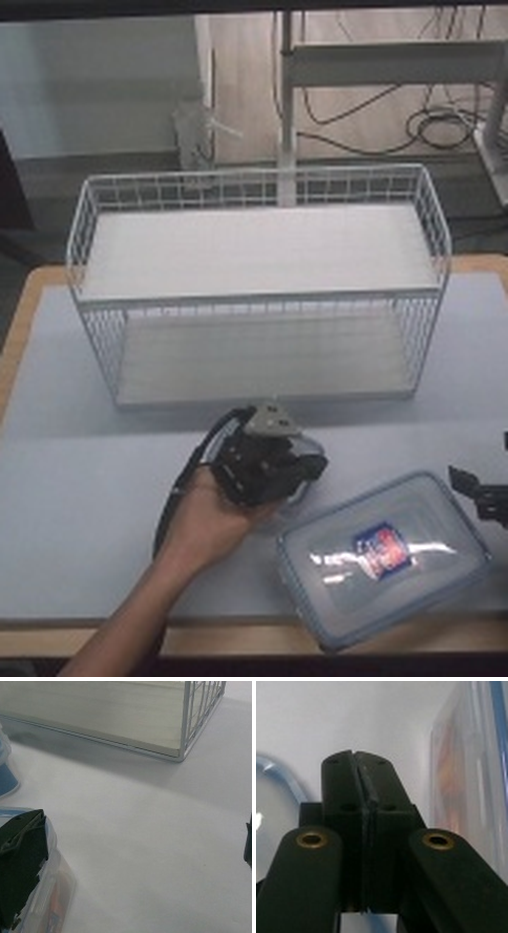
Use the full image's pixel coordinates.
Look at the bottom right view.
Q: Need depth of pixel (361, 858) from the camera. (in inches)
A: 3.4
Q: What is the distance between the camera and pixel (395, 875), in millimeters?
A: 85
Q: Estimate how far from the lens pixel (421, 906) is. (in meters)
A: 0.073
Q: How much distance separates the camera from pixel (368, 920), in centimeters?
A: 16.1
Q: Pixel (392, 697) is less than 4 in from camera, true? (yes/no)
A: no
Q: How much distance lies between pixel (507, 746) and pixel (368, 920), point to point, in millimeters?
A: 88
